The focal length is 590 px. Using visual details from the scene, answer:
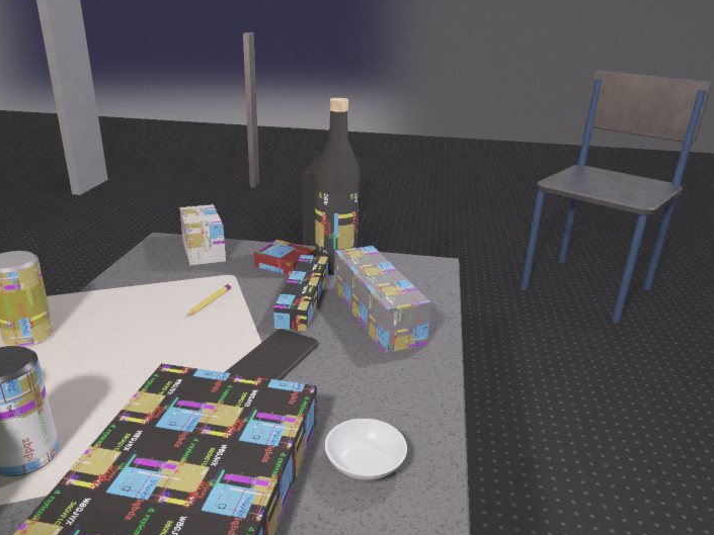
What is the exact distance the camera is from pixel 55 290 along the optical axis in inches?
91.59

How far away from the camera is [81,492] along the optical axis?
51.2 centimetres

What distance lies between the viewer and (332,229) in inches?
40.09

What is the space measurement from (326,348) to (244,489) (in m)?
0.331

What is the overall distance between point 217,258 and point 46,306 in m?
0.328

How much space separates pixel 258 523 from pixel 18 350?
30.9cm

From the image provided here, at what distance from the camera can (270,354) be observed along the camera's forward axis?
0.802 metres

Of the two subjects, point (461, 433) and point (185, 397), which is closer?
point (185, 397)

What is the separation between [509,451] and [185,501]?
125.5 centimetres

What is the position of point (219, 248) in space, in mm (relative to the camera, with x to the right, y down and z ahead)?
(-254, -35, 1077)

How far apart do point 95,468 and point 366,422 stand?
0.281m

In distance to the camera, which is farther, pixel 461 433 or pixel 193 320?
pixel 193 320

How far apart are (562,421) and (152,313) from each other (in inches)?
50.28

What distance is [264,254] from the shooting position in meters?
1.057

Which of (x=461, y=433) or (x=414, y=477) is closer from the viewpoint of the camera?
(x=414, y=477)

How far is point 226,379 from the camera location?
669mm

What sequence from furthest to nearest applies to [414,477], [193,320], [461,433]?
[193,320]
[461,433]
[414,477]

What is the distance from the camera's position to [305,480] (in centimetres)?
60.7

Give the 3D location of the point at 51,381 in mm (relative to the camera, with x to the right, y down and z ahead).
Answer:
(-391, 146, 742)

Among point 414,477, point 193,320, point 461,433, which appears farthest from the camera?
point 193,320

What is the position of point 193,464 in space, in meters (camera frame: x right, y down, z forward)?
(-0.153, 0.186, 0.547)

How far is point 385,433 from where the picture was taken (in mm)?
654

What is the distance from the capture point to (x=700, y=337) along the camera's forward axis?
2.178 meters
